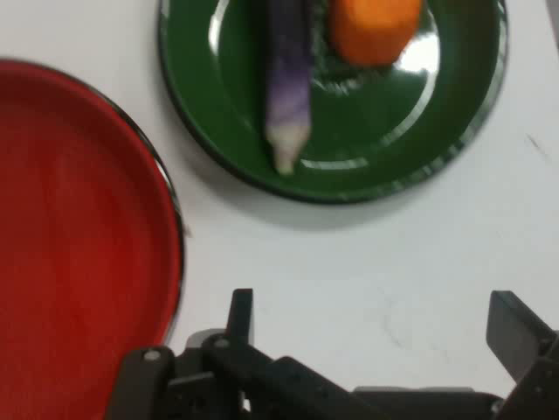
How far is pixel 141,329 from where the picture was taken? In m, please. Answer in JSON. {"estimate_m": 0.339}
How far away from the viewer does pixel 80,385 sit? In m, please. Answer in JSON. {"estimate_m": 0.341}
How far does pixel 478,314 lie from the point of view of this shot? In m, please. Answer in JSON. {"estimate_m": 0.354}
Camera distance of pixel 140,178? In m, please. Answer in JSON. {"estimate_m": 0.332}
